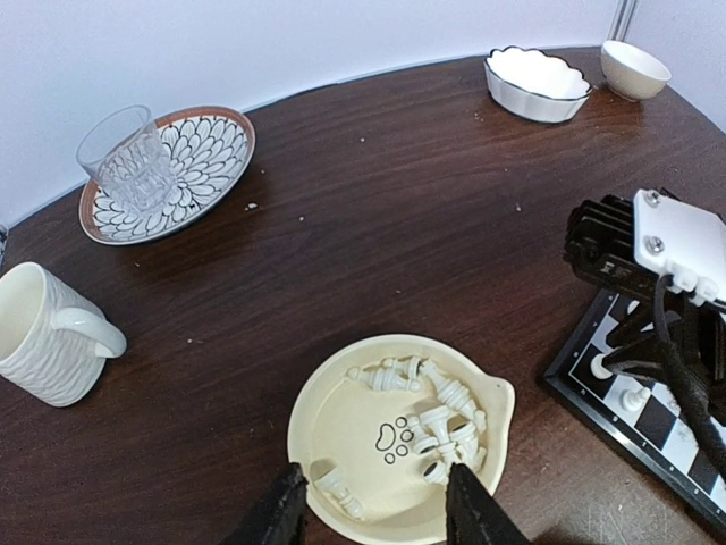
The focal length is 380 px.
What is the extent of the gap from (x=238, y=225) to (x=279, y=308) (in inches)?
3.99

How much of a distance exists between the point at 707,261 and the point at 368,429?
0.21 meters

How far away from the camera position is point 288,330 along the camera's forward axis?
28.1 centimetres

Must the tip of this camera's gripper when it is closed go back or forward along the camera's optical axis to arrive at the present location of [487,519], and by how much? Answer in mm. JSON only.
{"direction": "back", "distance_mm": 29}

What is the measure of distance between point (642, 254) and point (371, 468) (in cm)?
19.0

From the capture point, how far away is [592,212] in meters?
0.13

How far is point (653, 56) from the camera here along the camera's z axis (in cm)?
54.0

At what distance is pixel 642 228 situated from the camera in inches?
4.70

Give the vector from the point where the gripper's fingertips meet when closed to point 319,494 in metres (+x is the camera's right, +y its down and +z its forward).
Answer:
(-0.032, 0.068, 0.103)

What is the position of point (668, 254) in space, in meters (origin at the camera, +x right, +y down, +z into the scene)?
(0.110, -0.011, 0.113)

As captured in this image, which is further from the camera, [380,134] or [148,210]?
[380,134]

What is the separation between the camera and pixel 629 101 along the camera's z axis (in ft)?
1.48

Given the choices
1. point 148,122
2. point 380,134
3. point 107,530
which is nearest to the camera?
point 107,530

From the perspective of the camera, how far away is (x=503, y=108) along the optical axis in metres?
0.42

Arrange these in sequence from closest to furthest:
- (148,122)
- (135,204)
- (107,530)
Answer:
(107,530), (148,122), (135,204)

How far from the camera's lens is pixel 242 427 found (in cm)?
24.3

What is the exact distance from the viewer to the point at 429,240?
0.32 meters

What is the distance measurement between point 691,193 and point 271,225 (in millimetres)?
486

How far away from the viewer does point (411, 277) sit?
0.987ft

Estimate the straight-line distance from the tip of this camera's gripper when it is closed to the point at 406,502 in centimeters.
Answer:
14.0

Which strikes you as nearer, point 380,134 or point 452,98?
point 380,134

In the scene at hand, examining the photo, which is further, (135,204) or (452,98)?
(452,98)

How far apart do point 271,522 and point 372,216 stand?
0.29m

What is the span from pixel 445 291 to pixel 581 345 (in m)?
0.11

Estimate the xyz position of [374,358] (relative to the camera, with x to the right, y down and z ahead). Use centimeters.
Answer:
(0.1, 4.7, 24.1)

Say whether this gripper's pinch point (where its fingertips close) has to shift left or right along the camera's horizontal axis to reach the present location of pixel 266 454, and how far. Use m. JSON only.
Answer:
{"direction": "left", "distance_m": 0.073}

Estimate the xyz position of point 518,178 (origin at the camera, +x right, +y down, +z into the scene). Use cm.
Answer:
(14.7, -10.5, 35.6)
